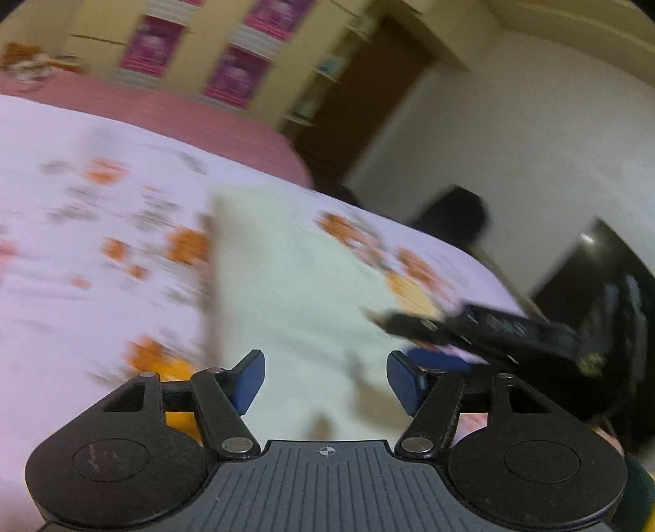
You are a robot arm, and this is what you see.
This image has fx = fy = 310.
the floral bedspread near x=82, y=246 distance to camera ... 0.6 feet.
the cream cloth near x=287, y=287 distance to camera ... 0.9 feet.
the spot at pixel x=420, y=147 distance to camera ... 9.3 feet.
the spot at pixel x=343, y=148 distance to camera ... 10.6 feet.
the spot at pixel x=426, y=43 distance to camera ... 7.8 feet.
the spot at pixel x=433, y=74 distance to camera ... 9.0 feet.
